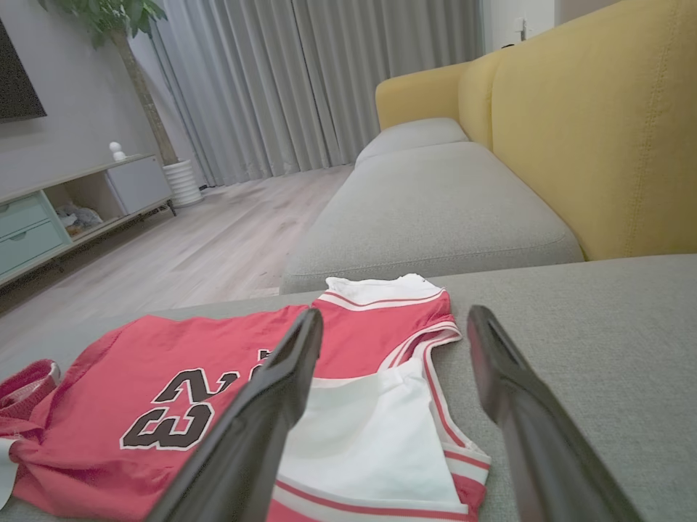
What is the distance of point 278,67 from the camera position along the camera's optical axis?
3.567m

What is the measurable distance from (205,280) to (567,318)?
5.254 ft

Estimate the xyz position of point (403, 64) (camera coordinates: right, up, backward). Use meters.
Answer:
(0.506, 1.789, -3.366)

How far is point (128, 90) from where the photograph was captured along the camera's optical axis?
3.263 meters

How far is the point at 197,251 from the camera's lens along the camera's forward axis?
6.960 ft

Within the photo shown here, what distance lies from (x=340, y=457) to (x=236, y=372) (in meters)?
0.161

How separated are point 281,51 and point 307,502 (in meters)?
3.940

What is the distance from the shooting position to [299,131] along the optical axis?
377.4 cm

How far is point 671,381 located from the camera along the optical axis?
22.5cm

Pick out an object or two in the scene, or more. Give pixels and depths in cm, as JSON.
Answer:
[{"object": "jersey", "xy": [136, 345], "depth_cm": 43.8}]

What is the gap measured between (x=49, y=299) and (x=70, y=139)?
1348 millimetres

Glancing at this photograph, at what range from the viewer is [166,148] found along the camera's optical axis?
3330mm

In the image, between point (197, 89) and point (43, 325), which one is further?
point (197, 89)

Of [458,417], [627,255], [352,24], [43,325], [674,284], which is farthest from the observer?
[352,24]

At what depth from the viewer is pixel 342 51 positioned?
11.210ft

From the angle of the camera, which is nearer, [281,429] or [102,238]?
[281,429]

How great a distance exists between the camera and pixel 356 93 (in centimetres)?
353.9

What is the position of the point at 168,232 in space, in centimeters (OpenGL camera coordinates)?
(-124.8, 19.2, -266.5)
